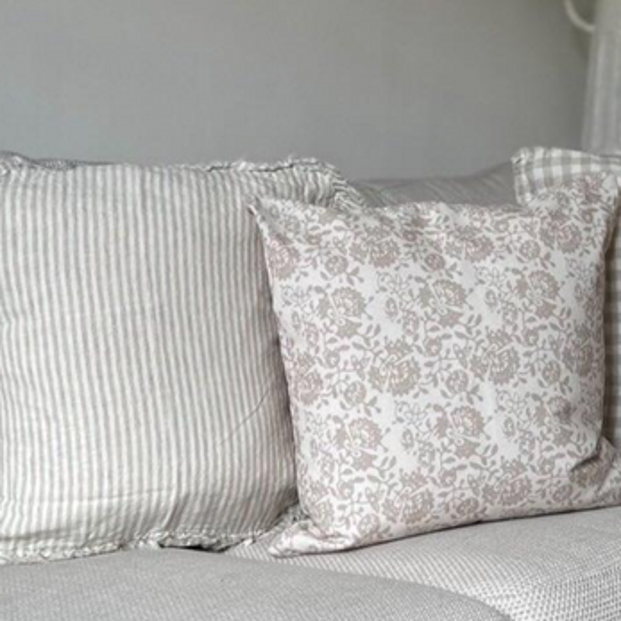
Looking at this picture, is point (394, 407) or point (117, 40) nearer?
point (394, 407)

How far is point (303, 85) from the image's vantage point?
2523 millimetres

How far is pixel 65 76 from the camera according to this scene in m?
2.13

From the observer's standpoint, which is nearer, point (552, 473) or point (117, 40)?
point (552, 473)

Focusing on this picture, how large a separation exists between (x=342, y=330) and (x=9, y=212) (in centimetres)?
39

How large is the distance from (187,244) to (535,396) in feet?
1.46

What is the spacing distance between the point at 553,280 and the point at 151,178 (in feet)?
1.64

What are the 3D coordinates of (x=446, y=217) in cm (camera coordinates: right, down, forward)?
(17, -11, 156)

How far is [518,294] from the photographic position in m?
1.51

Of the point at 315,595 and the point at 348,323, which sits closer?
the point at 315,595

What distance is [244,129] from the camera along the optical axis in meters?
2.42

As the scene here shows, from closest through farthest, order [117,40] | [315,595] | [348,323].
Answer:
[315,595]
[348,323]
[117,40]

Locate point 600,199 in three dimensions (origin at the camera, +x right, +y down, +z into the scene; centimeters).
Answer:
(38, -15, 166)

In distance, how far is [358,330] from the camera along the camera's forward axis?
56.6 inches

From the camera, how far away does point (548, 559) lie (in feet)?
4.28

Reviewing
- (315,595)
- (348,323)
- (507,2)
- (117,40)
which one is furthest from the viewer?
(507,2)

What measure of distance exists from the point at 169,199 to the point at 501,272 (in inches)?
15.9

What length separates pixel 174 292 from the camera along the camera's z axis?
4.74 feet

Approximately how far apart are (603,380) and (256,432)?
46 cm

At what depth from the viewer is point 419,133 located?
2.77 m

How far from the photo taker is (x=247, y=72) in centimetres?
242

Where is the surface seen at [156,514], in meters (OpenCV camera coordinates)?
(-0.17, 0.22, 1.42)

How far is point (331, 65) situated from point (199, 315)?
1239 millimetres
